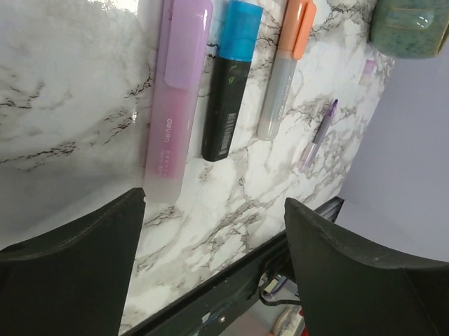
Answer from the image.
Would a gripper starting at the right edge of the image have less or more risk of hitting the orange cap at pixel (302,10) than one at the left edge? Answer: More.
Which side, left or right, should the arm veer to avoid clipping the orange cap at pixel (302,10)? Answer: Left.
